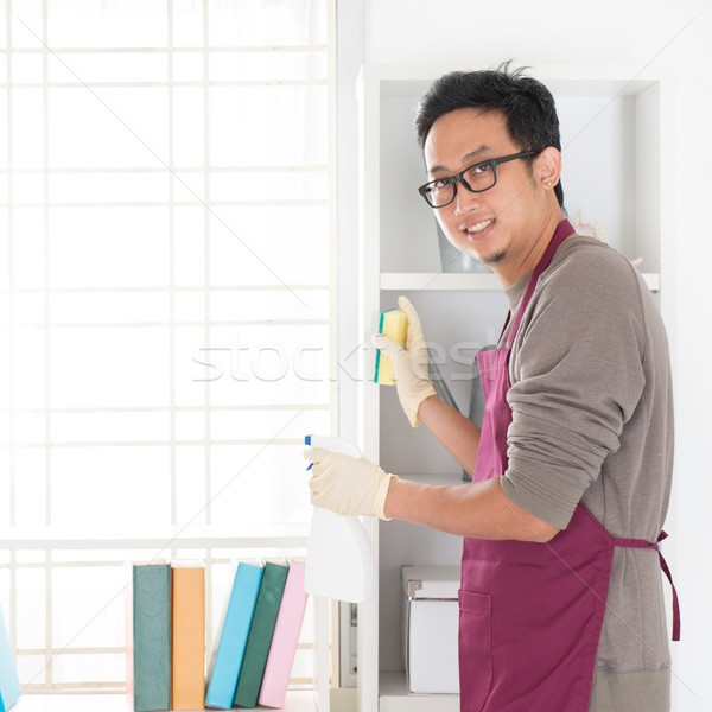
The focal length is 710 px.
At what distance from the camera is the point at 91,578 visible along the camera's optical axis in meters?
1.73

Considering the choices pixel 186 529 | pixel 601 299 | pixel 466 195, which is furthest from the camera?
pixel 186 529

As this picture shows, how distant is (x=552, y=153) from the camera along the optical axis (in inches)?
43.1

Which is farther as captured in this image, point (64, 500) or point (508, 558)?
point (64, 500)

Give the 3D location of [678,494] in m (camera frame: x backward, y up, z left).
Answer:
(-1.68, -0.33, -0.76)

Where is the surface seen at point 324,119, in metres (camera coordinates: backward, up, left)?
(-1.70, 0.57, 0.08)

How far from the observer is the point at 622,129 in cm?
163

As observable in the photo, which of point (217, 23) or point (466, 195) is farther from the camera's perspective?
point (217, 23)

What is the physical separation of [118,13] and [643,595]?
166cm

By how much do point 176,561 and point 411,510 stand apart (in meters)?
0.62

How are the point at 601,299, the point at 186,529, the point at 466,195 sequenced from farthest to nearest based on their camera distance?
the point at 186,529 → the point at 466,195 → the point at 601,299

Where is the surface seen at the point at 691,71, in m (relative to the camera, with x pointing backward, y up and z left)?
(-1.70, 0.69, -0.81)

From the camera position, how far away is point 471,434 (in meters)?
1.34

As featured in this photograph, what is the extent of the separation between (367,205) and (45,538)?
0.91 m

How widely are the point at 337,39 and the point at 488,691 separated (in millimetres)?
1405

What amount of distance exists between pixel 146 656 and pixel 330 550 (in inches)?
18.4

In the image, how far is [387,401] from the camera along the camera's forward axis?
5.35 ft

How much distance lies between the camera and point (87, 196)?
1.70 m

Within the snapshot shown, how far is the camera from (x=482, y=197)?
3.55ft

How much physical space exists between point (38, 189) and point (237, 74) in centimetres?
55

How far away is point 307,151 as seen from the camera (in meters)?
1.69

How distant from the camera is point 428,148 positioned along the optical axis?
115 cm

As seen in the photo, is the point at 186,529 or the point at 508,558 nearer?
the point at 508,558
